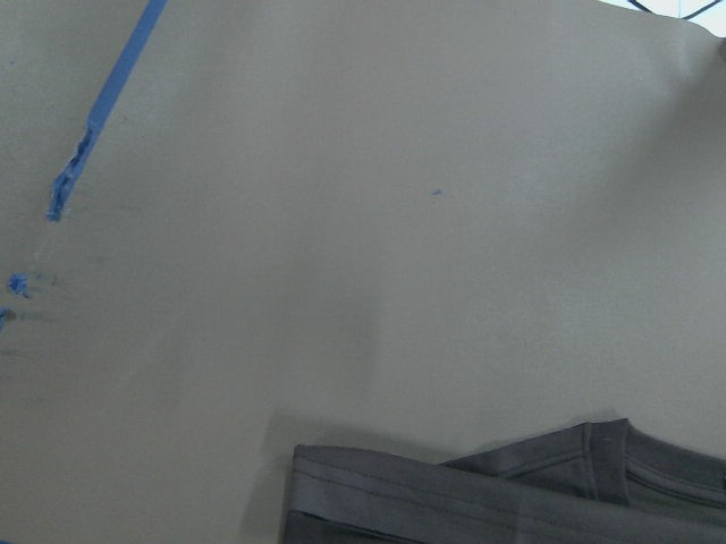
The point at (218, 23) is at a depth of 0.317 m.
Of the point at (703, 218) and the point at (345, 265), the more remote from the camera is the point at (703, 218).
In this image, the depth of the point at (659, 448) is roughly 0.269 m.
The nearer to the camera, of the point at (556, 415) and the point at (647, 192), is the point at (556, 415).
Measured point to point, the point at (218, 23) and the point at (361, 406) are 0.240 m apart.
